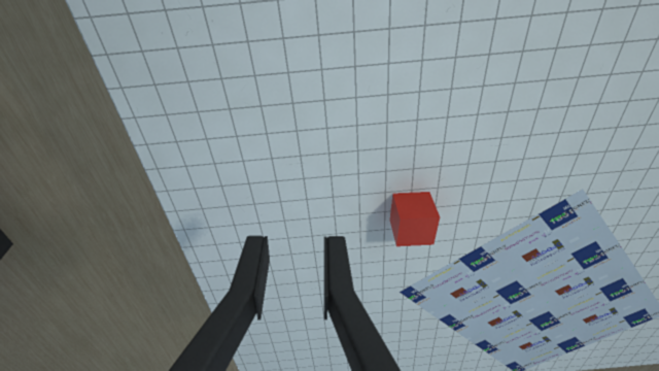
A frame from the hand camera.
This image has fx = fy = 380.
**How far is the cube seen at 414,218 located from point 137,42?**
about 23.8 cm

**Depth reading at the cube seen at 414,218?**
about 31.3 cm

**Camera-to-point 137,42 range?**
about 24.7 cm

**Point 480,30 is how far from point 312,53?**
about 11.3 cm

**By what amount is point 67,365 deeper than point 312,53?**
about 183.6 cm

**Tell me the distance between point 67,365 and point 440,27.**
about 262.8 cm

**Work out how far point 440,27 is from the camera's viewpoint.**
about 25.0 cm

